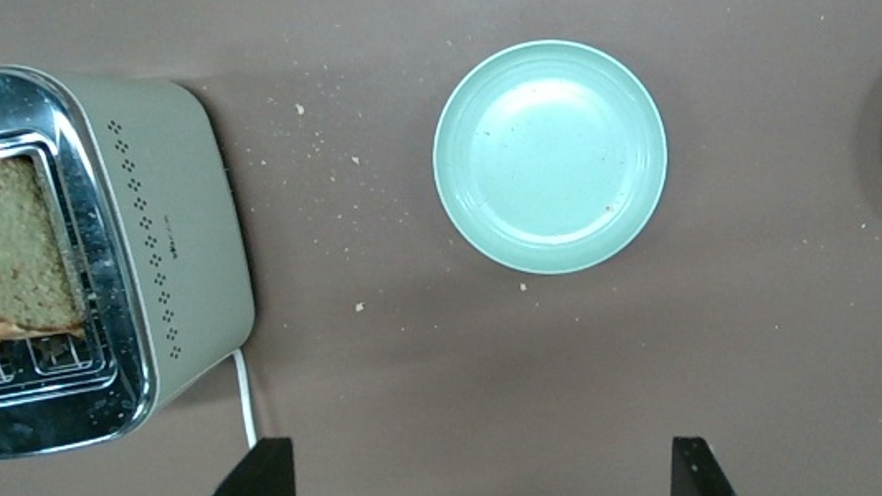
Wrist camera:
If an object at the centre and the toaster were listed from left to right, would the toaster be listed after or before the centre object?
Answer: before
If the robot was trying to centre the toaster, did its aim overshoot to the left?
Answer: no
